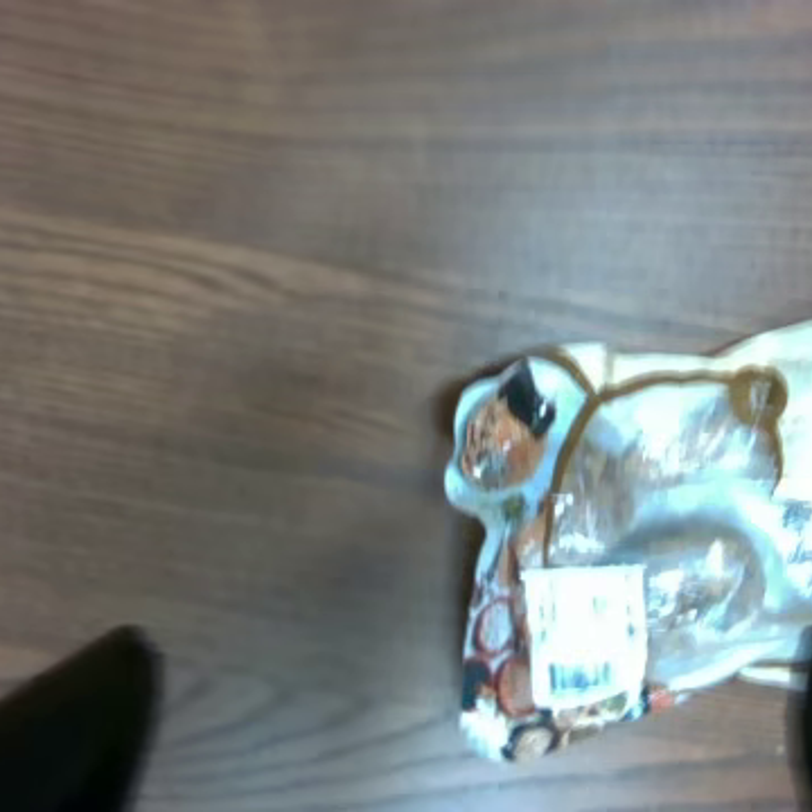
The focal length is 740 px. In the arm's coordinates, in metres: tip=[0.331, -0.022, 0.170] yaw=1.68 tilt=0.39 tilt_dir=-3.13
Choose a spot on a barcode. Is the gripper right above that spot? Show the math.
Barcode: at (576, 677)
Spot straight below the gripper: (444, 474)
Offset right in the picture: about 0.047 m
Offset up in the picture: about -0.069 m
Picture right, in the arm's axes = (cos(yaw), sin(yaw)) = (cos(1.68), sin(1.68)) = (-0.109, 0.994)
Picture up, in the arm's axes = (-sin(yaw), cos(yaw)) = (-0.994, -0.109)
Move = offset right * picture right + offset up * picture up = 0.047 * (-0.109, 0.994) + (-0.069) * (-0.994, -0.109) = (0.063, 0.054) m
Target = tip + move = (0.331, -0.022) + (0.063, 0.054) = (0.394, 0.032) m
Length of the move = sqrt(0.063^2 + 0.054^2) = 0.083 m
Lined up (within 0.02 m)? 0.083 >= 0.02, so no
